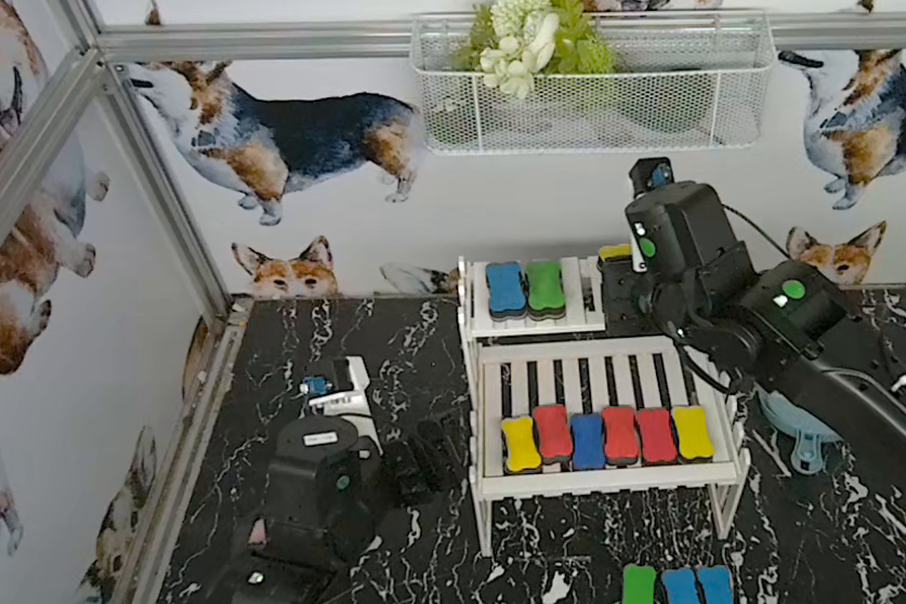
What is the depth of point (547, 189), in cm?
113.8
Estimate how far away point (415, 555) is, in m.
0.97
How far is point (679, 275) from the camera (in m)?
0.59
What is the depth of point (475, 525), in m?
0.91
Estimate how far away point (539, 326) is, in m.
0.83
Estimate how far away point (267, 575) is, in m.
0.56
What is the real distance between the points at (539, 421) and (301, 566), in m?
0.37
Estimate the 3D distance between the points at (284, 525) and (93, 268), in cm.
55.1
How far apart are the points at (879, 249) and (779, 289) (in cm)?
77.2
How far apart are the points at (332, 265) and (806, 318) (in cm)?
87.4
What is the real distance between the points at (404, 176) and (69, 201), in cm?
40.3
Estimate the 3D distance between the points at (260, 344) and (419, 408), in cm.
27.8
